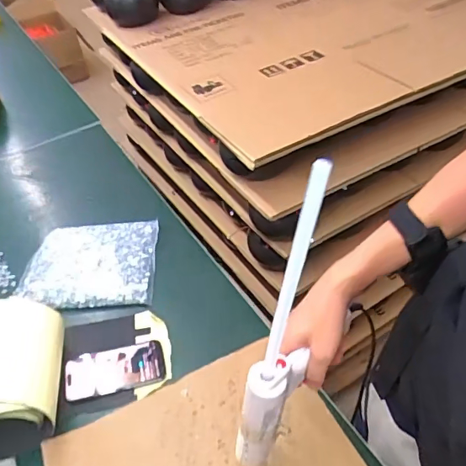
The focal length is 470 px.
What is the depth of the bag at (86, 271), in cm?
85.5
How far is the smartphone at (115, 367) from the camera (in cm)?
70.7
